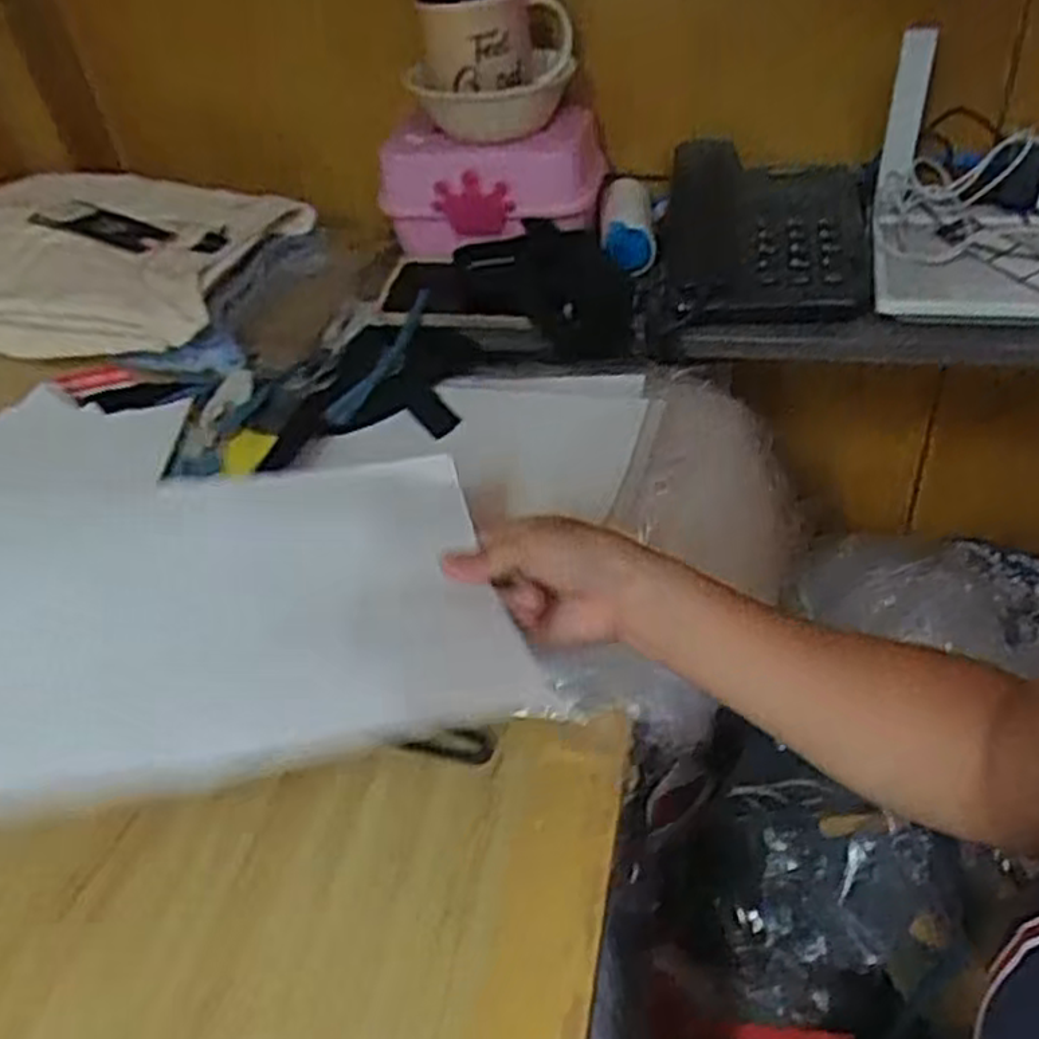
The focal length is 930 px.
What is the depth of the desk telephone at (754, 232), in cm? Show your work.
Opposite edges: (660, 232), (870, 232)
Actual size across the view ≈ 16.7 cm
Size in the image = 870 - 660 = 210 px
Depth = focal length * actual size / size in the image = 930 * 16.7 / 210 = 74.0 cm
